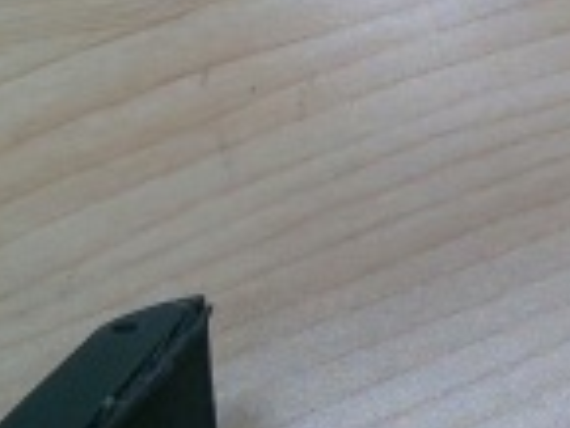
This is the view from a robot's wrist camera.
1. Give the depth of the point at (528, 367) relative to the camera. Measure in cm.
10.5 cm
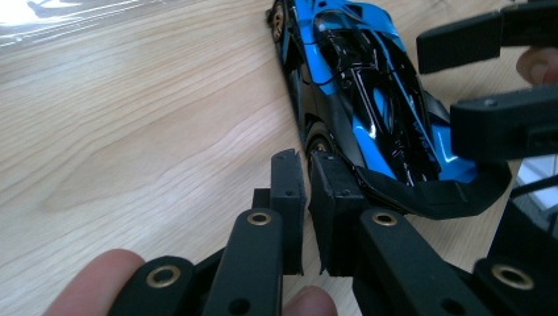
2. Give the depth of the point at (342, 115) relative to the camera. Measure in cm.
10.0 cm
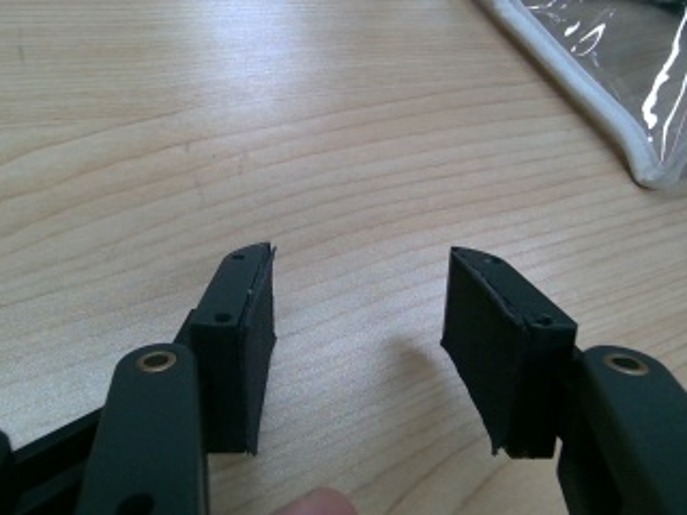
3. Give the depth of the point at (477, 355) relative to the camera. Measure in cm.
8.4 cm
